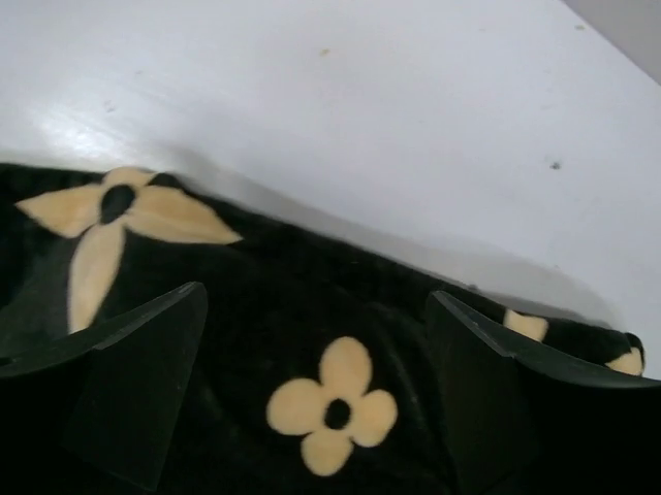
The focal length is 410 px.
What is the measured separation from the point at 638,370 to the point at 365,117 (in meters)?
0.413

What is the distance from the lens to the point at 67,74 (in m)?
0.288

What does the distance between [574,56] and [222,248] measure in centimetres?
42.0

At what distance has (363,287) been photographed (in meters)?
0.333

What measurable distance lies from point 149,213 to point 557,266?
0.441m

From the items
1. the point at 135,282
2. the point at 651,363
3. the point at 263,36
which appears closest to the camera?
the point at 135,282

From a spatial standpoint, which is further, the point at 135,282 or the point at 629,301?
the point at 629,301

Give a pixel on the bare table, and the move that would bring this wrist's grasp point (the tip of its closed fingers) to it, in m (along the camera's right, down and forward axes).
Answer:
(362, 103), offset (0.034, -0.148, 0.211)

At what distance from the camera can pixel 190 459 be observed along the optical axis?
0.278m

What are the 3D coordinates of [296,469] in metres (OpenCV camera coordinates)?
(-0.025, 0.164, 0.303)

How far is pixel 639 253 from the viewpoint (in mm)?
519

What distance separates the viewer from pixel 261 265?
0.967 ft

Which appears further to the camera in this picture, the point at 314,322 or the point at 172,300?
the point at 314,322

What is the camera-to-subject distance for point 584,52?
431mm

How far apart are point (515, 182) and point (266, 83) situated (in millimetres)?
277

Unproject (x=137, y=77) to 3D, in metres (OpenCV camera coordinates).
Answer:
(-0.145, -0.131, 0.302)

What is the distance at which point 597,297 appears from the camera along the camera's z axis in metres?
0.508

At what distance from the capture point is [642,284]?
1.746ft

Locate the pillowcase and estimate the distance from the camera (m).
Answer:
(248, 310), 0.285 m
